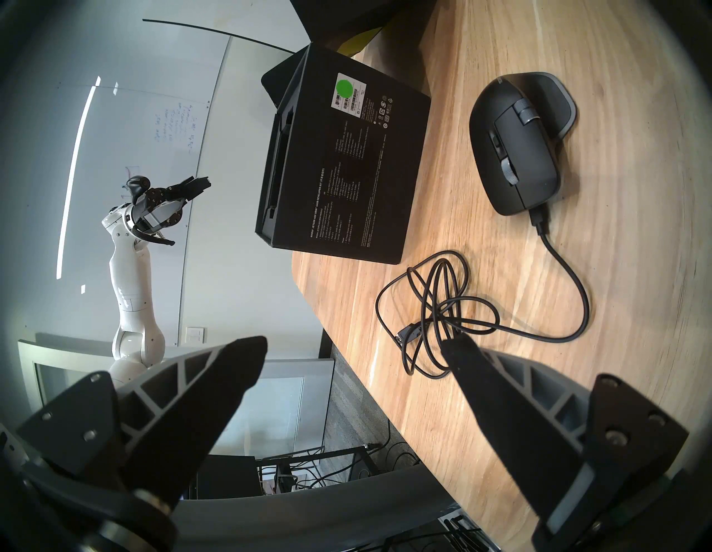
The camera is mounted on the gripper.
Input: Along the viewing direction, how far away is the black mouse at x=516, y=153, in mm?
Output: Approximately 165 millimeters.
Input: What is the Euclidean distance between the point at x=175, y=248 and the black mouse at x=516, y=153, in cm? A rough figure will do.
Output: Around 211 centimeters.
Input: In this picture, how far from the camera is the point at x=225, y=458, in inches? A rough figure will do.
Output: Roughly 46 inches.
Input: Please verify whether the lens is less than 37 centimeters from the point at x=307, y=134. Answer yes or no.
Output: yes
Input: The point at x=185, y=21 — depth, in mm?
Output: Depth: 1372 millimeters.
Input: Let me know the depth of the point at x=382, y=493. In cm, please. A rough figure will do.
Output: I'd say 43 centimeters.
